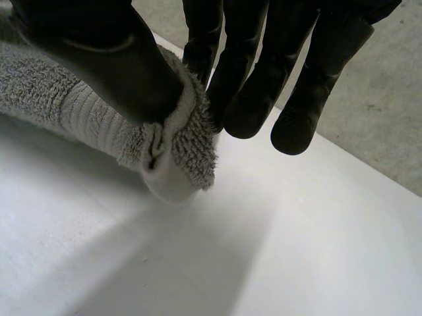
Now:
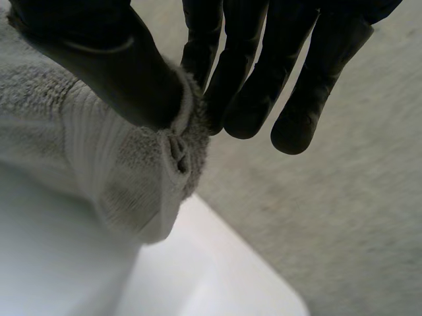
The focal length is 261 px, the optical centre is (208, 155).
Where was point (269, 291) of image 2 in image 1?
[394, 194]
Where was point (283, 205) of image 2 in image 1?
[394, 97]
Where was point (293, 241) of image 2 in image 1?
[413, 138]
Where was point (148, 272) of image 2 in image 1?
[270, 165]
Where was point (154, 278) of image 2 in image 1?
[279, 171]
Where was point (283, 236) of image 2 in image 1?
[397, 134]
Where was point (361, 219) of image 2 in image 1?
out of view
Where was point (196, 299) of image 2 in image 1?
[329, 193]
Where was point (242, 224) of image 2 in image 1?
[342, 132]
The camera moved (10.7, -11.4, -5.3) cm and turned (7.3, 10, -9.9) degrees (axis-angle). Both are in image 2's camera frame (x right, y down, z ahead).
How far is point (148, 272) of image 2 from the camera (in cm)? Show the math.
Same point in image 1: (270, 165)
Lens distortion: small
Without the rotation = (270, 165) rotated by (-7.3, -10, 9.9) degrees = (219, 204)
Disparity in x = 219 - 148 = 71 px
Pixels from centre = 219 - 208 = 11 px
Depth = (focal length * move right - pixels from centre * move ahead) / disparity = (261 * 10.7 - 11 * (-5.3)) / 71 = (2792.7 - (-58.3)) / 71 = 2851 / 71 = 40.2 cm
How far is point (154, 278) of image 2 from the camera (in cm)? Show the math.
Same point in image 1: (279, 171)
Lens distortion: small
Without the rotation = (279, 171) rotated by (-7.3, -10, 9.9) degrees = (226, 212)
Disparity in x = 226 - 154 = 72 px
Pixels from centre = 226 - 208 = 18 px
Depth = (focal length * move right - pixels from centre * move ahead) / disparity = (261 * 10.7 - 18 * (-5.3)) / 72 = (2792.7 - (-95.4)) / 72 = 2888.1 / 72 = 40.1 cm
